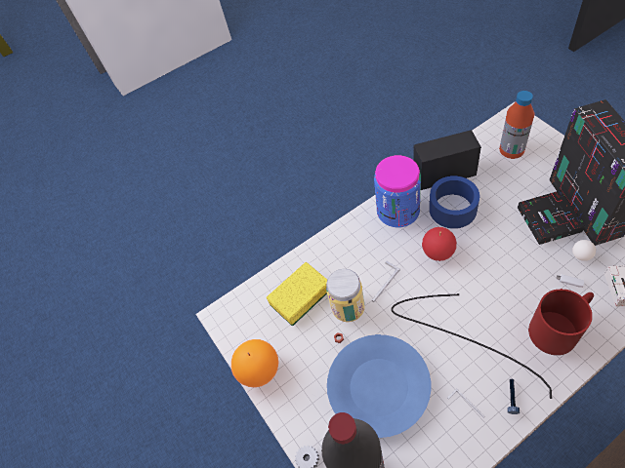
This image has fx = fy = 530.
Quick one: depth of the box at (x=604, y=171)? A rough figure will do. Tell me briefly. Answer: The box at (x=604, y=171) sits about 88 cm away.
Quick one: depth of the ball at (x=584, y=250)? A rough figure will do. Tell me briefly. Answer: The ball at (x=584, y=250) sits about 94 cm away.
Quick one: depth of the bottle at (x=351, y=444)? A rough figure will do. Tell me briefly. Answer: The bottle at (x=351, y=444) sits about 59 cm away.
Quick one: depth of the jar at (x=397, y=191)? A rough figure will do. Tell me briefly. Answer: The jar at (x=397, y=191) sits about 97 cm away.
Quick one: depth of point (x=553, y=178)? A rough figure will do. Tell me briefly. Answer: Point (x=553, y=178) sits about 106 cm away.
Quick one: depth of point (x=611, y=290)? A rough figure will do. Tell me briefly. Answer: Point (x=611, y=290) sits about 92 cm away.
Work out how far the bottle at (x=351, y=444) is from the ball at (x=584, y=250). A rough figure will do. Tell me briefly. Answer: Just about 61 cm.
